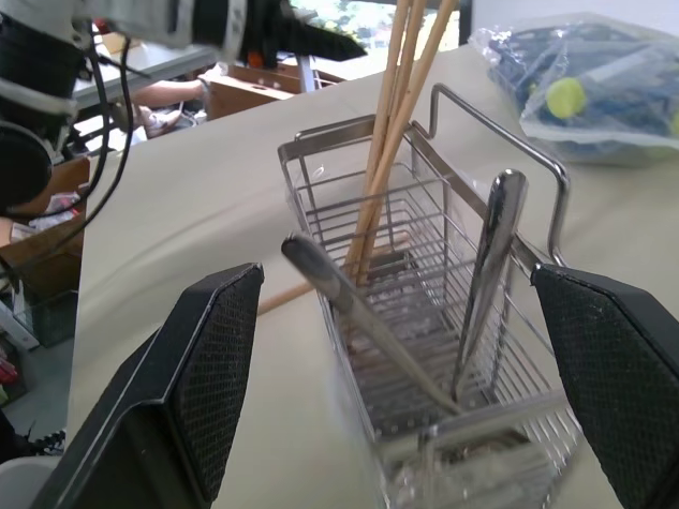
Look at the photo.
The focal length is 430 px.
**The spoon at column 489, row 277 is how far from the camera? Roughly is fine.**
6 inches

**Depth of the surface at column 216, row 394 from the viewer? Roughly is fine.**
3 inches

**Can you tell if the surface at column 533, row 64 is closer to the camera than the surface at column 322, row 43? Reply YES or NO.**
NO

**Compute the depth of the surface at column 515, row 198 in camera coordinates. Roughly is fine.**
6 inches

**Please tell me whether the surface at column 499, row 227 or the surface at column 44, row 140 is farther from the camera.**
the surface at column 44, row 140

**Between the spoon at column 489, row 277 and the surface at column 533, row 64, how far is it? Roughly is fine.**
17 inches

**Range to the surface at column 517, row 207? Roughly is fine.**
6 inches

